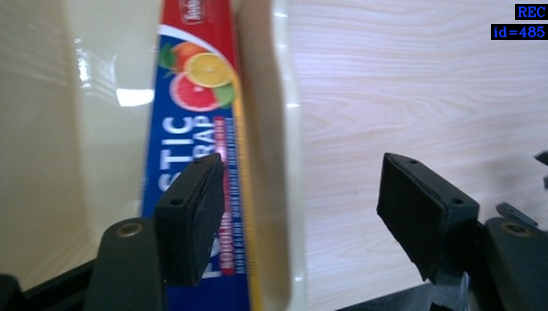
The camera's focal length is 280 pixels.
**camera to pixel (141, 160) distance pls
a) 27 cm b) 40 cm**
a) 27 cm

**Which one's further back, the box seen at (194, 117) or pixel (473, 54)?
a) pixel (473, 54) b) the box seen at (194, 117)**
a) pixel (473, 54)

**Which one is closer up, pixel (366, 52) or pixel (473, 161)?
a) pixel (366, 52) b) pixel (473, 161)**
a) pixel (366, 52)

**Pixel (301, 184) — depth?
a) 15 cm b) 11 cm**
a) 15 cm

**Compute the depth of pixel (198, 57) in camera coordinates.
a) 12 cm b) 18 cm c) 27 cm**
b) 18 cm

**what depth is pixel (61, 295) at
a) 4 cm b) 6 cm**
b) 6 cm

